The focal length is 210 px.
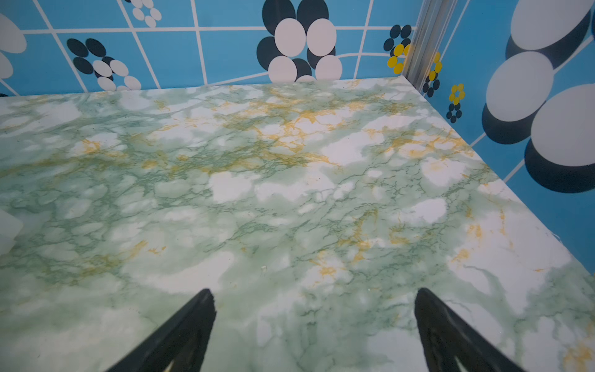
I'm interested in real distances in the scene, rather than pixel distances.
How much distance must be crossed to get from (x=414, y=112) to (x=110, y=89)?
525mm

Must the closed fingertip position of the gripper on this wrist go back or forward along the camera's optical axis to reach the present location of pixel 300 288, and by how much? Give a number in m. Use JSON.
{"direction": "forward", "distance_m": 0.067}

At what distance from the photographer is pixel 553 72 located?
23.2 centimetres

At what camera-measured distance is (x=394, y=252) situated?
182 mm

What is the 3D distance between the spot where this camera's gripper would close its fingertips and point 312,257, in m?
0.083

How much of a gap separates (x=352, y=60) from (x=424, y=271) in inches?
14.96

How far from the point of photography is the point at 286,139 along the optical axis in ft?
0.899

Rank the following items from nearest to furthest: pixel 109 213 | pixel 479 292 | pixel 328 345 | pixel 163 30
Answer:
pixel 328 345 < pixel 479 292 < pixel 109 213 < pixel 163 30

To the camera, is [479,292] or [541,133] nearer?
[479,292]

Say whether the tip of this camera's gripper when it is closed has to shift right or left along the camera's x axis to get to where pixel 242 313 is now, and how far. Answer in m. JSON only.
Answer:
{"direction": "left", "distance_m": 0.047}

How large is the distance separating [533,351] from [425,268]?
0.076m

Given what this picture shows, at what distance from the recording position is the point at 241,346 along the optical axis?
0.453 feet

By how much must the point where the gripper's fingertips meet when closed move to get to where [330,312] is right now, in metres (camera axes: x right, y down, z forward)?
(0.017, 0.040, 0.058)

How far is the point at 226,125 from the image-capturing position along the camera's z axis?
28.9cm

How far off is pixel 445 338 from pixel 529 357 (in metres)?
0.143

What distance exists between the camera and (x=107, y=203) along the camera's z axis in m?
0.203

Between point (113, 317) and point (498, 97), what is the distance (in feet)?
1.555

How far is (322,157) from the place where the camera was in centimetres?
25.6

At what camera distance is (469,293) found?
16.3 centimetres

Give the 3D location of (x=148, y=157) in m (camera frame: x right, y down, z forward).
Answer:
(-0.190, -0.025, 0.245)

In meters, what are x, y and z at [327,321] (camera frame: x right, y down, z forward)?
(0.013, 0.095, 0.148)

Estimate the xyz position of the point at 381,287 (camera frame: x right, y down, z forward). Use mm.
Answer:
(57, 79, 164)

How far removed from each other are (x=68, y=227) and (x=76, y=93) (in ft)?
0.886

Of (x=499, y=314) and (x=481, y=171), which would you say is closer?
(x=499, y=314)

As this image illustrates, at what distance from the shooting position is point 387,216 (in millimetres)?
205

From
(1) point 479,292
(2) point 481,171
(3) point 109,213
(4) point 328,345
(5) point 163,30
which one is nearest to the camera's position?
(4) point 328,345

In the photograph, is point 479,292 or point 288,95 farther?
point 288,95
